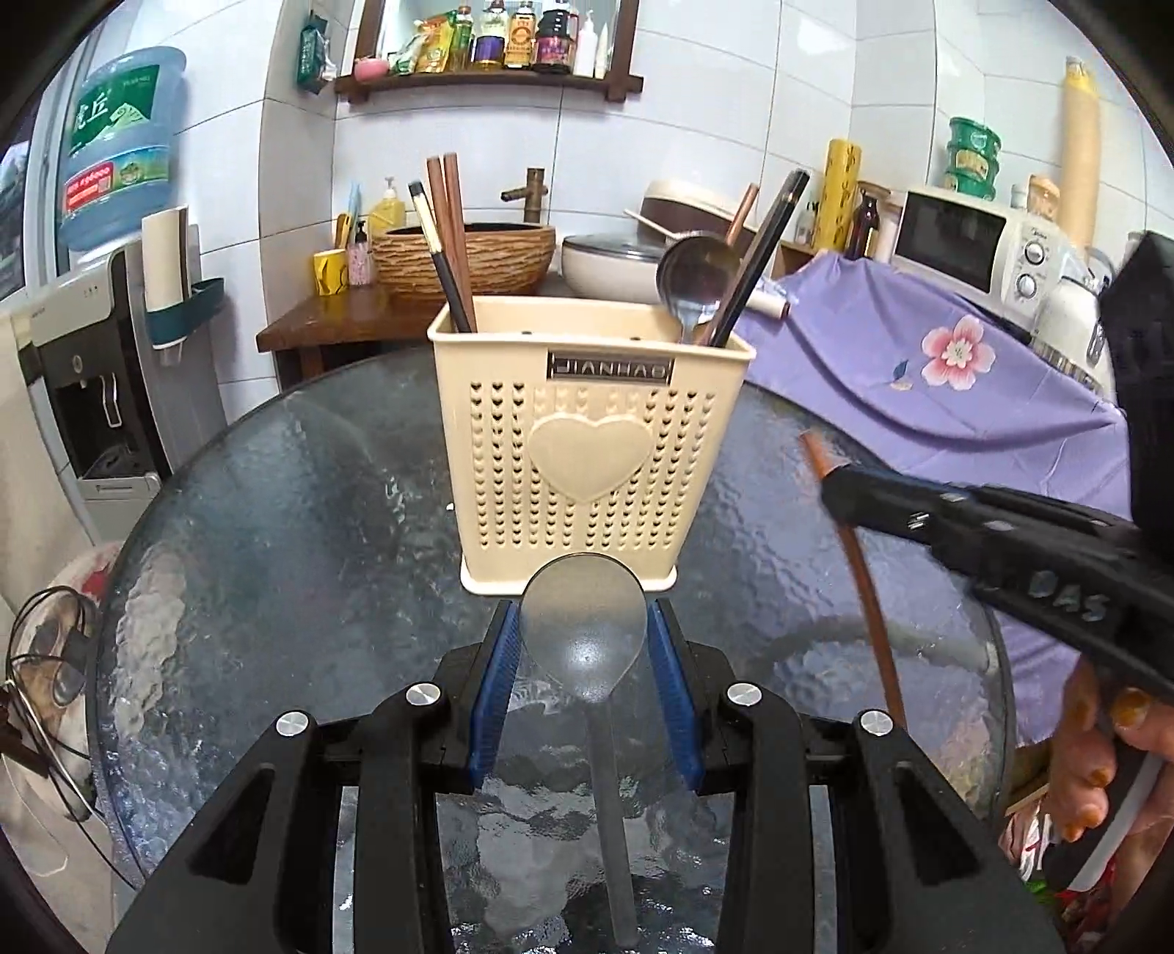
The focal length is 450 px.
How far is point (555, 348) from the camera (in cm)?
17.2
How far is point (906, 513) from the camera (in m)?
0.110
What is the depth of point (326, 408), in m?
0.428
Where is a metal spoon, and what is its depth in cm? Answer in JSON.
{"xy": [585, 610], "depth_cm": 12.4}
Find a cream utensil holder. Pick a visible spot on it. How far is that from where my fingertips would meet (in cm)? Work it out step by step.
Where the fingertips would meet: at (586, 611), depth ≈ 13.1 cm
Cream utensil holder: at (585, 425), depth ≈ 19.5 cm
Ahead = object depth - fingertip depth = 19.5 - 13.1 = 6.4 cm
Right of the fingertips ≈ -0.1 cm
Down from the fingertips ≈ -6.4 cm
Total distance = √(ahead² + right² + down²) = √(6.4² + (-0.1)² + (-6.4)²) = 9.1 cm
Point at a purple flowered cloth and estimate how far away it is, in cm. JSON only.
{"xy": [874, 349], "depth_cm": 74.9}
